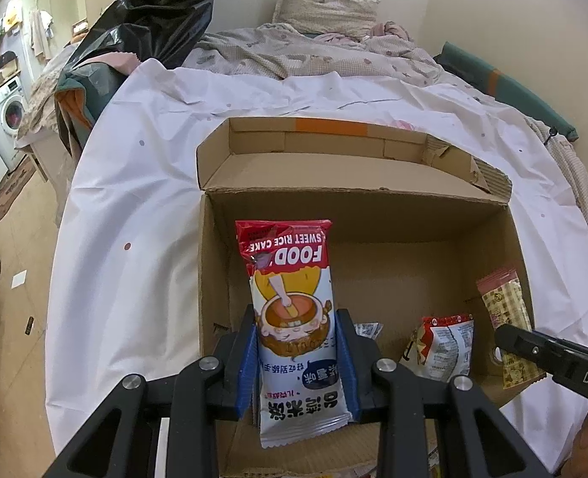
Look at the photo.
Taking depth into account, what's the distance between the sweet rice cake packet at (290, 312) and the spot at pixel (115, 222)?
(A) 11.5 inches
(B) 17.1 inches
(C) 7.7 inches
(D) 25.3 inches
A
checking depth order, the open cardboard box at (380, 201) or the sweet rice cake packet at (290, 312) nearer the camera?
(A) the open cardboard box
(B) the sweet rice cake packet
B
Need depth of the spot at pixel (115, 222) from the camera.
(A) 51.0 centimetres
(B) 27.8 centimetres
B
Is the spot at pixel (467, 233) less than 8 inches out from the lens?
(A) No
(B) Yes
A
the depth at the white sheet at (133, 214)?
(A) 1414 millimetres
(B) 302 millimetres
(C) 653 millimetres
B
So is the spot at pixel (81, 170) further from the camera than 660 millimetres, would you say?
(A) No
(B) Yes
A
